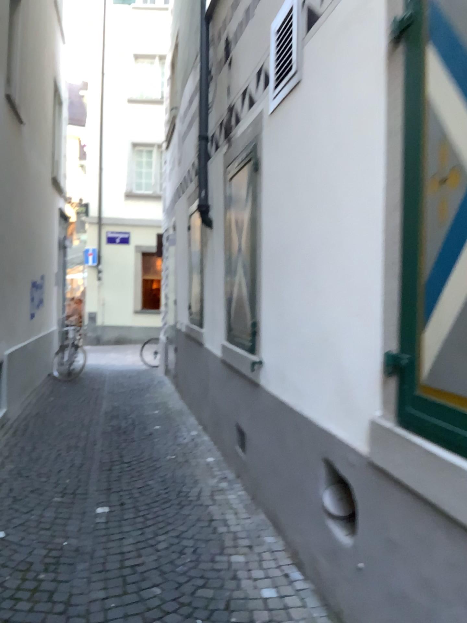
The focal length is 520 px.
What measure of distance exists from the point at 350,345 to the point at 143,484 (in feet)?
7.69

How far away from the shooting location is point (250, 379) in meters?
3.76

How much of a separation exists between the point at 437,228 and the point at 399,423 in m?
0.66

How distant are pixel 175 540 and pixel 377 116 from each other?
95.9 inches

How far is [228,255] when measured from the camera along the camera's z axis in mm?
4496

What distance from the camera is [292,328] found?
9.55ft

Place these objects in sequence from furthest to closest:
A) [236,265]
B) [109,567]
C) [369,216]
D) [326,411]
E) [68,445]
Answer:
[68,445] > [236,265] > [109,567] > [326,411] > [369,216]

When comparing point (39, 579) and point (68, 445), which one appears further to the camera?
point (68, 445)

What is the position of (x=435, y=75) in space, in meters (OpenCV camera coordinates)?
(0.60, -0.68, 1.55)

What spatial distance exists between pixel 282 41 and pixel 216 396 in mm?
3072

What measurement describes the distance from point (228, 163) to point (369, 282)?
270cm

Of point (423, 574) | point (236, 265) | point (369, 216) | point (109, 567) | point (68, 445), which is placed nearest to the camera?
point (423, 574)

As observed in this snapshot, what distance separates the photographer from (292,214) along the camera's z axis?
2891 mm

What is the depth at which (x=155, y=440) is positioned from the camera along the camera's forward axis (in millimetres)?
4953

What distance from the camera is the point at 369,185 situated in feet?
6.50

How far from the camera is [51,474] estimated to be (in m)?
4.00

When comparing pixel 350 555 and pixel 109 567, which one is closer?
pixel 350 555

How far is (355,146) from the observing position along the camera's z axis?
2098 mm

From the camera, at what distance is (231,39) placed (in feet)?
14.2

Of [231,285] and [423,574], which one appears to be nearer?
[423,574]

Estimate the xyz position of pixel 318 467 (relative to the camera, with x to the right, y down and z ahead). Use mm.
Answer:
(405, 764, 2453)

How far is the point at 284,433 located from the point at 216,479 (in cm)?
119

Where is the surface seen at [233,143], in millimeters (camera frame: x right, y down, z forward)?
(8, -1308, 4238)
